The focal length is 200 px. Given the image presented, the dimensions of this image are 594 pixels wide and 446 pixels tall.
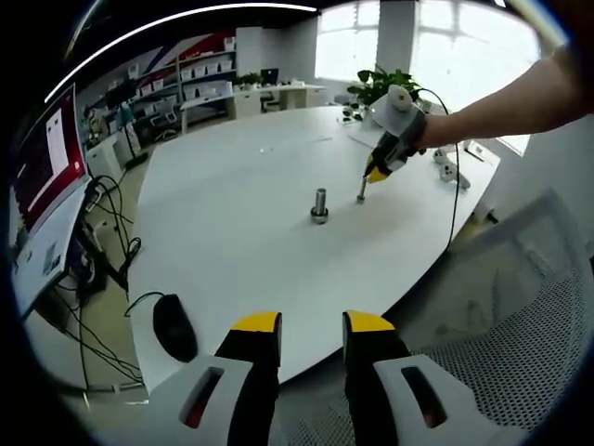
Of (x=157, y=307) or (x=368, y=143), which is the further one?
(x=368, y=143)

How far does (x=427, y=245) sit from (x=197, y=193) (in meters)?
0.563

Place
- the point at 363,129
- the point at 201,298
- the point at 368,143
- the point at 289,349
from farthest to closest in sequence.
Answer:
the point at 363,129 > the point at 368,143 > the point at 201,298 > the point at 289,349

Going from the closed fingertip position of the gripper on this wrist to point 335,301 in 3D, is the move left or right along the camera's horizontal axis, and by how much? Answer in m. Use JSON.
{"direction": "right", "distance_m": 0.042}

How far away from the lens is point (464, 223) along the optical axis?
1.334ft

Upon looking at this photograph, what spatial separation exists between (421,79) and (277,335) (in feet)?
9.889

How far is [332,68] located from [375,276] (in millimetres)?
4202

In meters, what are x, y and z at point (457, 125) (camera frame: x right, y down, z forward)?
(0.239, -0.161, 0.218)

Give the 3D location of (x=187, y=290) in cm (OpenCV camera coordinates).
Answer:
(-20.3, 10.7, 26.9)

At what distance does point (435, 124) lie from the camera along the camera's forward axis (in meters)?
0.240

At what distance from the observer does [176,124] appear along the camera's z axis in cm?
359.2

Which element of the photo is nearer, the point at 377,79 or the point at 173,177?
the point at 173,177

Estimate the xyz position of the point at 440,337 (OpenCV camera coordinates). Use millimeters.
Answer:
(203, 172, 216)

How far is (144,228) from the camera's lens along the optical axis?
1.190ft

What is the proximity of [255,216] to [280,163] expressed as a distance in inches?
9.26

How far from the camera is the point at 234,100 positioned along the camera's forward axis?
93.08 inches

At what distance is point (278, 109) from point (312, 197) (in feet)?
14.066

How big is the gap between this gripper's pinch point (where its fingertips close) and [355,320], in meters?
0.040

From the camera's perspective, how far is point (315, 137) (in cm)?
73.4

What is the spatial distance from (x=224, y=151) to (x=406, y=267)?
68.2 cm

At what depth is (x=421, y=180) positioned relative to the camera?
539mm

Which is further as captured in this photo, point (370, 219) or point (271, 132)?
point (271, 132)

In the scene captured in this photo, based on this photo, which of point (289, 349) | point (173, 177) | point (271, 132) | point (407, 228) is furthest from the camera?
point (271, 132)

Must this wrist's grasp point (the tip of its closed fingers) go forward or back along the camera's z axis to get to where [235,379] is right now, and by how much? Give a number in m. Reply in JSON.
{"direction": "back", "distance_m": 0.075}

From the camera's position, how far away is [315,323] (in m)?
0.249

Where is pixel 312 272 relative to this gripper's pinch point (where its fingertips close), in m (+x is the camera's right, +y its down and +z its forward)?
(0.008, 0.024, 0.184)

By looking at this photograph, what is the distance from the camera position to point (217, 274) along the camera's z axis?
0.296m
